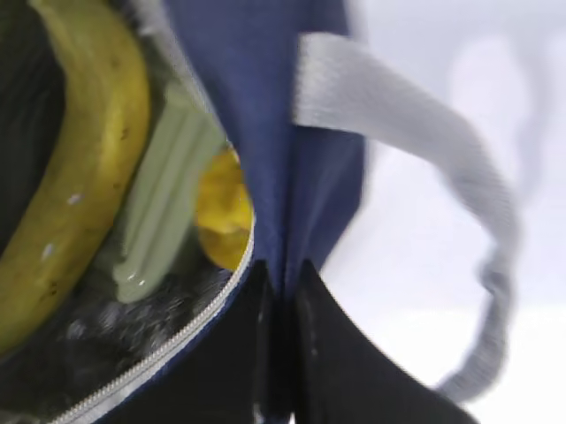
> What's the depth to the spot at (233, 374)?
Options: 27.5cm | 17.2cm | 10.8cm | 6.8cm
6.8cm
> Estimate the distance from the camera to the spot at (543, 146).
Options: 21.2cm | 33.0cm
21.2cm
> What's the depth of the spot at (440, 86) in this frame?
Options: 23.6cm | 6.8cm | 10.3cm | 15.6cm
23.6cm
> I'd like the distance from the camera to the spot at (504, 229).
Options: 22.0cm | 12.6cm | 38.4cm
22.0cm
